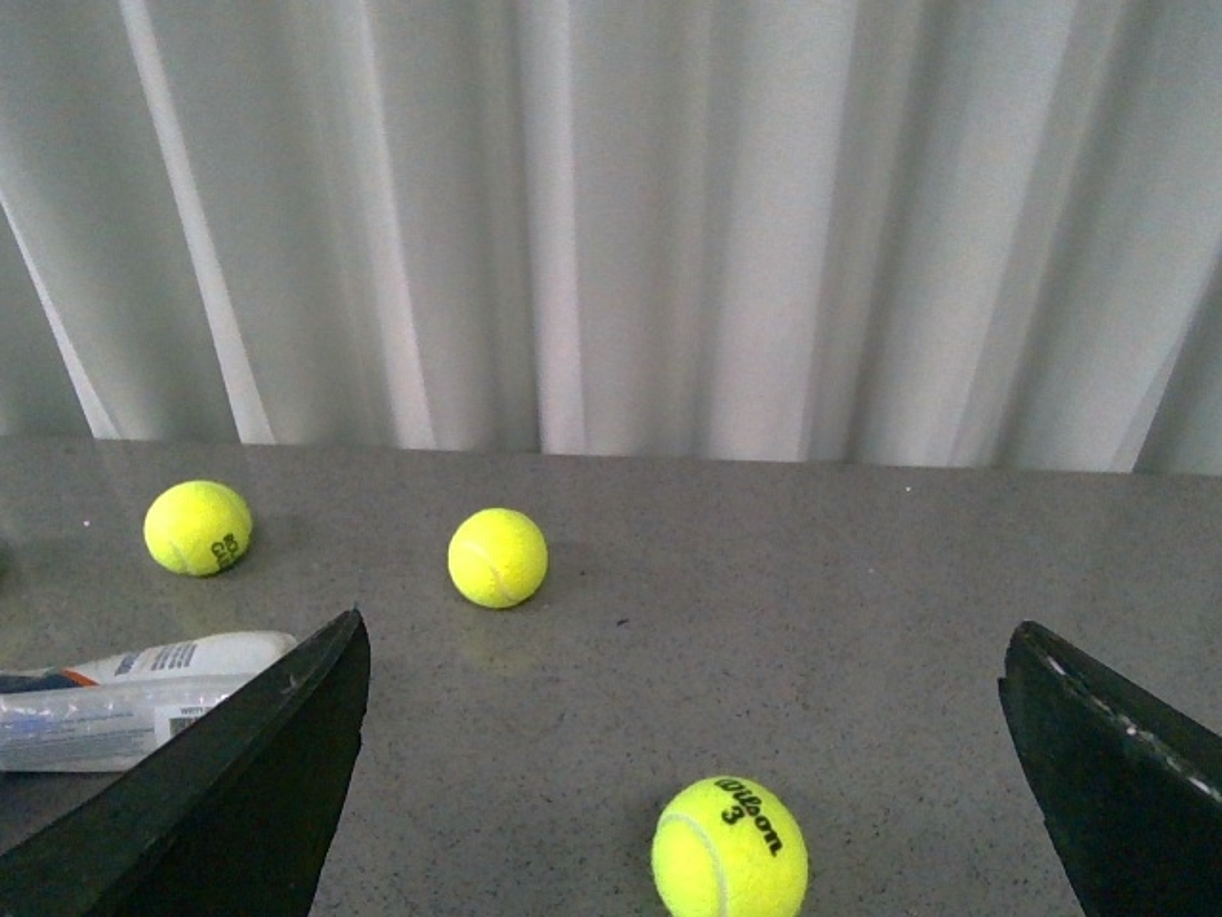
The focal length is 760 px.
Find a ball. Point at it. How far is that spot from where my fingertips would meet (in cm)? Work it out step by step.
Where the fingertips would meet: at (671, 638), depth ≈ 10.0 cm
Ball: at (728, 841), depth ≈ 30.9 cm
Ahead = object depth - fingertip depth = 30.9 - 10.0 = 20.9 cm
Right of the fingertips ≈ 4.0 cm
Down from the fingertips ≈ 13.0 cm
Straight-line distance = √(ahead² + right² + down²) = √(20.9² + 4.0² + 13.0²) = 24.9 cm
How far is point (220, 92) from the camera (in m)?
0.554
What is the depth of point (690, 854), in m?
0.313
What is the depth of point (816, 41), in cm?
52.5
